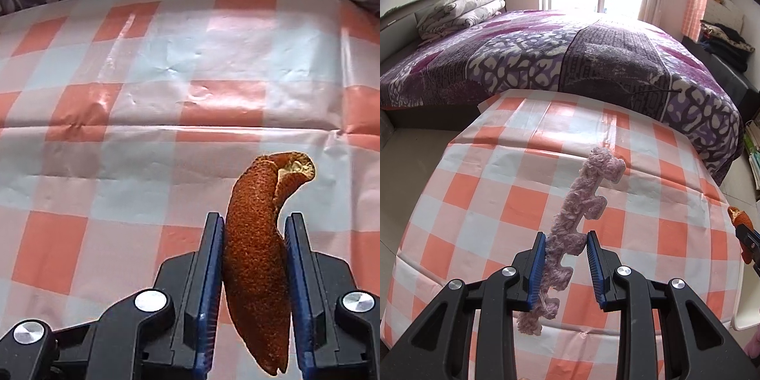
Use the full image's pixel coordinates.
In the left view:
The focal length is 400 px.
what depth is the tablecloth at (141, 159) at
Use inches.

10.6 in

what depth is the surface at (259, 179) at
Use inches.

5.0 in

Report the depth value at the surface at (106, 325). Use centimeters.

7.6 cm

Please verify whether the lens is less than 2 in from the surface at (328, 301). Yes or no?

No

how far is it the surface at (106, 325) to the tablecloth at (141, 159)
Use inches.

7.9 in

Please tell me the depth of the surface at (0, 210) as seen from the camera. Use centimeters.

29.8 cm

